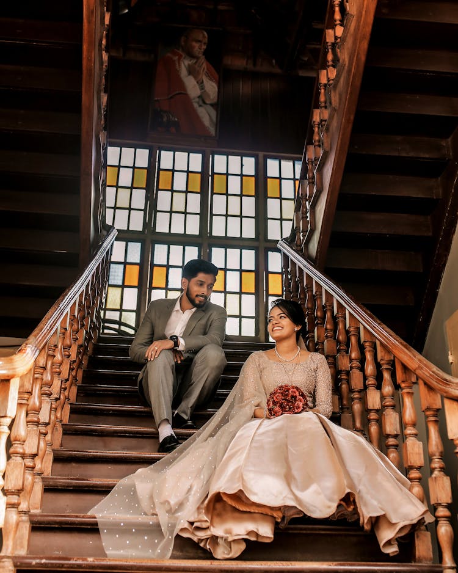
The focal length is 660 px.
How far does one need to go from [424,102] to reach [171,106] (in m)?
3.89

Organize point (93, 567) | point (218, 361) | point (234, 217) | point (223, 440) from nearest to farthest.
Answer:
point (93, 567) < point (223, 440) < point (218, 361) < point (234, 217)

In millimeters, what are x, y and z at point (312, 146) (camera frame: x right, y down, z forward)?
(646, -1086, 5082)

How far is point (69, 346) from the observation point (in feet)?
12.7

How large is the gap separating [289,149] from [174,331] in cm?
390

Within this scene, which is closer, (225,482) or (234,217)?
(225,482)

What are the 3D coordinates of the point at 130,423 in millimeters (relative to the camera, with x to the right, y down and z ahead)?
(-592, 828, 3963)

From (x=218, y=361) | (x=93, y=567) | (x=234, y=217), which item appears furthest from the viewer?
(x=234, y=217)

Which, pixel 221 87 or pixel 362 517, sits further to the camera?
pixel 221 87

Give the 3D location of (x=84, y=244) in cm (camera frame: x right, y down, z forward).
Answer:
(-108, -32, 491)

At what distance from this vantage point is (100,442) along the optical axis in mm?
3645

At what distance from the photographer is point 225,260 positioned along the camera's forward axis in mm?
7031

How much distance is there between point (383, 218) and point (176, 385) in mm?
2016

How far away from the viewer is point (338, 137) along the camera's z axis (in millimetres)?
4359

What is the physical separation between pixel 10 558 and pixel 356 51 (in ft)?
11.1

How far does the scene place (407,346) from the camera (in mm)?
3076

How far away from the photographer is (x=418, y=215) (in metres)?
4.94

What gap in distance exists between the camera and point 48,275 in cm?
534

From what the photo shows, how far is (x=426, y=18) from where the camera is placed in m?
4.21

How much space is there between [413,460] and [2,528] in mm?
1709

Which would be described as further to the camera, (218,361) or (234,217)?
(234,217)

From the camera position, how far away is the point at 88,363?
488 cm

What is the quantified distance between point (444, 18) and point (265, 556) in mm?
3464
